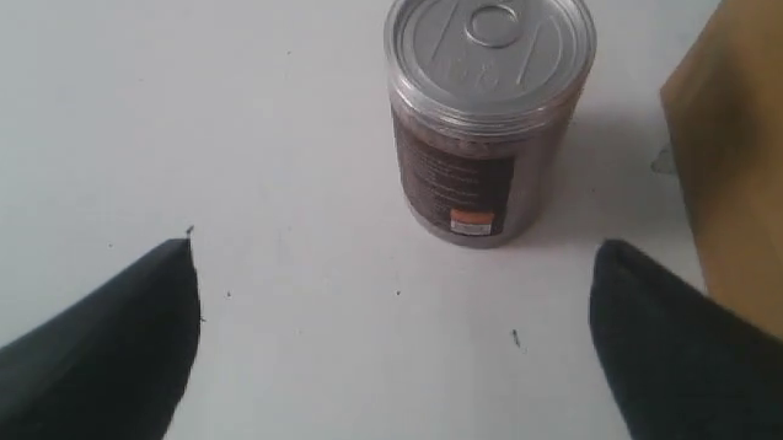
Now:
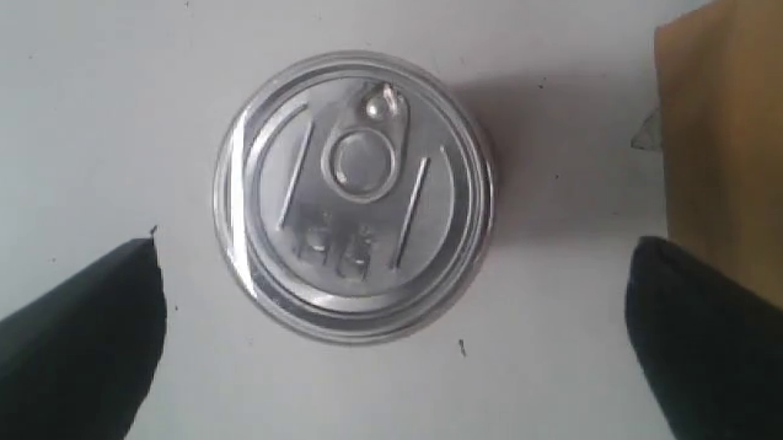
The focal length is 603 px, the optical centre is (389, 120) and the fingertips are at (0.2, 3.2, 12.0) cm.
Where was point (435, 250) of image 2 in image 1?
[548, 75]
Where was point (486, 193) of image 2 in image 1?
[587, 48]
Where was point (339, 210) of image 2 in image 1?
[475, 52]
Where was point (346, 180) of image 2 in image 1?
[480, 34]
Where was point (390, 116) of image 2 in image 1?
out of view
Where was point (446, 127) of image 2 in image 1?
[556, 6]
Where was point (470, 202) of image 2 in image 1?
[574, 50]
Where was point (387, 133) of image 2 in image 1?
[512, 7]
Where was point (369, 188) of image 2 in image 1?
[498, 39]
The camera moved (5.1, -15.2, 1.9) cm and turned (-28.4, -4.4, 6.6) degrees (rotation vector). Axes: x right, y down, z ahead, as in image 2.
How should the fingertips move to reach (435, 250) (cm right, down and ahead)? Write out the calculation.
Match in image 1: (548, 75)
Lens distortion: small
With the camera's turn undone = (548, 75) rotated by (28.4, 4.4, -6.6) degrees = (609, -300)
Parallax in y = -300 - 250 = -550 px
Pixels from centre = -300 - 120 = -420 px
Depth = (focal length · move down - pixels from centre · move ahead) / parallax = (603 · (-15.2) - (-420) · 1.9) / (-550) = (-9165.6 - (-798)) / (-550) = -8367.6 / (-550) = 15.2 cm
Right of the camera = (x - centre x) · depth / focal length = (435 - 389) · 15.2 / 603 = 1.2 cm
Down from the camera = (y - centre y) · depth / focal length = (250 - 120) · 15.2 / 603 = 3.3 cm
From the fingertips = (right, down, depth) - fingertips = (1.2, 3.3, 15.2) - (0.2, 3.2, 12.0) = (1.0, 0.1, 3.2) cm
Between the fingers? no
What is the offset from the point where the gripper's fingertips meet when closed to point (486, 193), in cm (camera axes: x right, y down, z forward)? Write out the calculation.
Match in image 1: (587, 48)
Lens distortion: small
With the camera's turn undone = (587, 48) rotated by (28.4, 4.4, -6.6) degrees = (661, -349)
Parallax in y = -349 - 193 = -542 px
Pixels from centre = -349 - 120 = -469 px
Depth = (focal length · move down - pixels from centre · move ahead) / parallax = (603 · (-15.2) - (-469) · 1.9) / (-542) = (-9165.6 - (-891.1)) / (-542) = -8274.5 / (-542) = 15.3 cm
Right of the camera = (x - centre x) · depth / focal length = (486 - 389) · 15.3 / 603 = 2.5 cm
Down from the camera = (y - centre y) · depth / focal length = (193 - 120) · 15.3 / 603 = 1.9 cm
From the fingertips = (right, down, depth) - fingertips = (2.5, 1.9, 15.3) - (0.2, 3.2, 12.0) = (2.3, -1.3, 3.3) cm
Between the fingers? no
